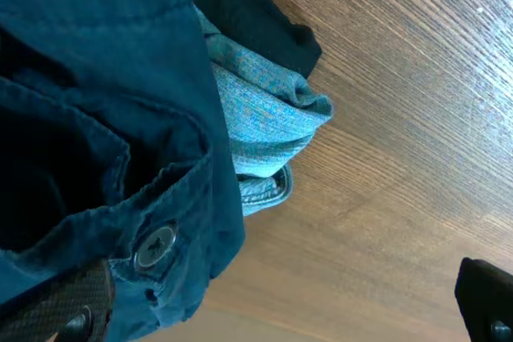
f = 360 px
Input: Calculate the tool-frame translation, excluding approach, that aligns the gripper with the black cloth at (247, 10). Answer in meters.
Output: left by 0.019; up by 0.059
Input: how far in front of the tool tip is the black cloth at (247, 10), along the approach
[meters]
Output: 0.085
